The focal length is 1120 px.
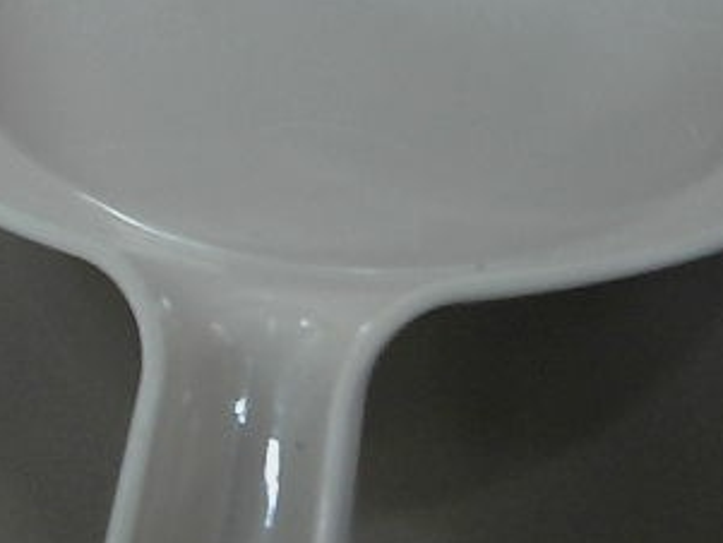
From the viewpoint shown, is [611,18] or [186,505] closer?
[186,505]

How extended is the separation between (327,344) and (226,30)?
0.089 m

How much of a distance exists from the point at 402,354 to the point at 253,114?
0.057 meters

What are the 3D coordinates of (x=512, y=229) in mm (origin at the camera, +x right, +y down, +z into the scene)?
(29, -8, 220)

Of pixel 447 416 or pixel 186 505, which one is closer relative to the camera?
pixel 186 505

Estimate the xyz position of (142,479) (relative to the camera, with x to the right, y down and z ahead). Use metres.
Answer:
(-0.032, 0.030, 0.163)

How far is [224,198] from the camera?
22.2cm

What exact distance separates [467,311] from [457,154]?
31 millimetres

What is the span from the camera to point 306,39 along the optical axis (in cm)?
22.8

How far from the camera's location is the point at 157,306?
165mm

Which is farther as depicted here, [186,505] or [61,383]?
[61,383]

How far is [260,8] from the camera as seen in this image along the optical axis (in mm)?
229

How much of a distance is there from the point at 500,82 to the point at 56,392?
0.108 m

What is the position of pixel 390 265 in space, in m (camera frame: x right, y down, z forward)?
(0.005, -0.001, 0.218)

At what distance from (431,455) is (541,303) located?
0.036 m

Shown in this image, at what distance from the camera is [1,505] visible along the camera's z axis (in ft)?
0.709

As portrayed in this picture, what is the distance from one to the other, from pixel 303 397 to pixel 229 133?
7.8 centimetres

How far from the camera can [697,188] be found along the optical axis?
0.217 m

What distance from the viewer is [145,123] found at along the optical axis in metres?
0.225

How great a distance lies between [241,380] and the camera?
16.4 centimetres

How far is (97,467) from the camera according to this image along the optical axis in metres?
0.217
